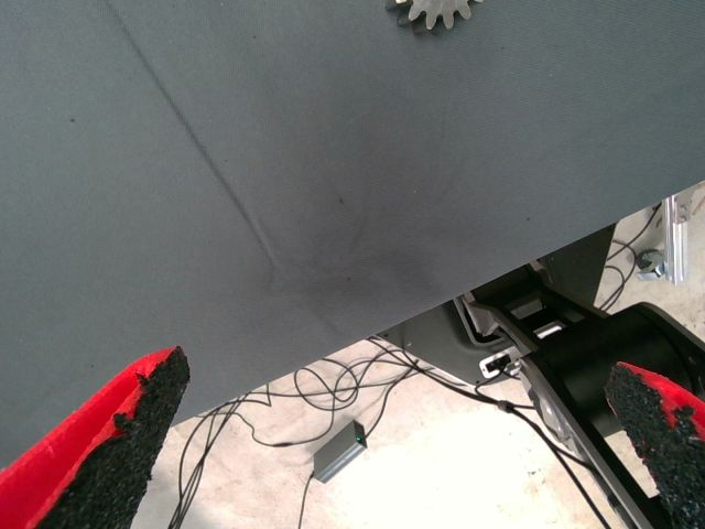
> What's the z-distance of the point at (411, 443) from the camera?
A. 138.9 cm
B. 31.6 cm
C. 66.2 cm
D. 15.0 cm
A.
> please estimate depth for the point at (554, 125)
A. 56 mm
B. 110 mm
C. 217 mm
C.
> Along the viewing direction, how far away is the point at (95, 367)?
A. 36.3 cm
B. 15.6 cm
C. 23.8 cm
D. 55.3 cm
C.
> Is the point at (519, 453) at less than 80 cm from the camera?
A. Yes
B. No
B.
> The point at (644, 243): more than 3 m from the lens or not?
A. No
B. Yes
A.
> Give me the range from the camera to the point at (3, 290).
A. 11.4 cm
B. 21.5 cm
B.
